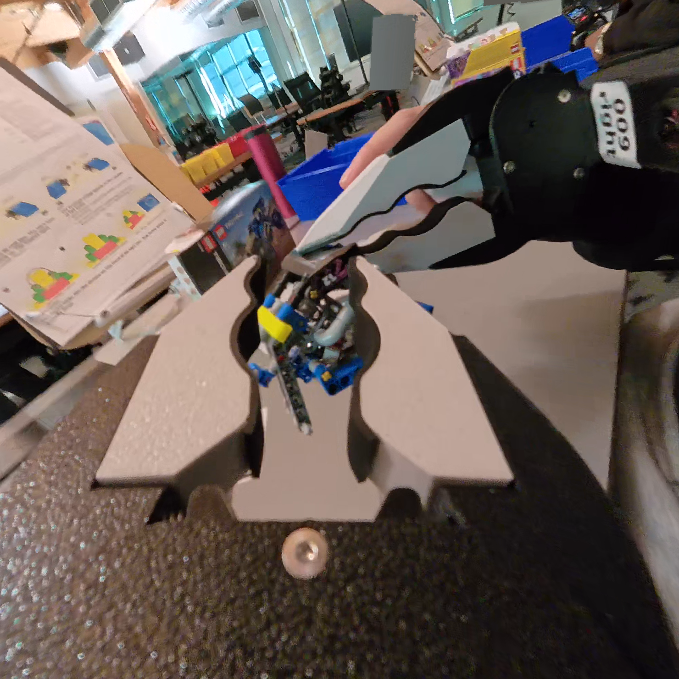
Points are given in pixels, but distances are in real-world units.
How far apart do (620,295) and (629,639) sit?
358 millimetres

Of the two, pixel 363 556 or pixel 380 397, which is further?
pixel 380 397

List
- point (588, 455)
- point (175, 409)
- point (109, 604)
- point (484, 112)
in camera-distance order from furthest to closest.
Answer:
point (588, 455) → point (484, 112) → point (175, 409) → point (109, 604)

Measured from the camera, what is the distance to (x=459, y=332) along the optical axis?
1.224ft

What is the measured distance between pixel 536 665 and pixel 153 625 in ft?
0.14

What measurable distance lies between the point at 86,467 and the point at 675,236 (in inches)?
12.14

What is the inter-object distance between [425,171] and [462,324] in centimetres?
22.4

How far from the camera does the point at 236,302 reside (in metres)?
0.10

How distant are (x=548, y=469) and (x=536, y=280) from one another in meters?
0.37

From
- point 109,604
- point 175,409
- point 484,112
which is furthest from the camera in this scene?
point 484,112

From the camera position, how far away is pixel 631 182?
199 millimetres

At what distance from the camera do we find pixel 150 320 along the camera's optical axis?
671 millimetres

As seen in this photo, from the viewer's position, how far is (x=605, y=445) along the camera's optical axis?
0.25m

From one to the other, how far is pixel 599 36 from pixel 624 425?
113.4cm

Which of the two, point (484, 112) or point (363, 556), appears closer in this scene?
point (363, 556)

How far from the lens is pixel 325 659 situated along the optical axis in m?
0.05

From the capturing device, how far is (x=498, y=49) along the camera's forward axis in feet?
2.36

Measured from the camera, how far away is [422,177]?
0.18 meters

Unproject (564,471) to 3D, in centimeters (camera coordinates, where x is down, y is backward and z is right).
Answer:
(2.2, -7.1, 3.8)

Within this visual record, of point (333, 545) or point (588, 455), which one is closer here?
point (333, 545)

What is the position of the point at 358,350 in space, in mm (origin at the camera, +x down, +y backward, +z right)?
(2, -115, 5)

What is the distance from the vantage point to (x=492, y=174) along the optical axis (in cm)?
19.6

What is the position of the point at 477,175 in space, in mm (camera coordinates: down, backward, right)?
(-93, -204, 75)
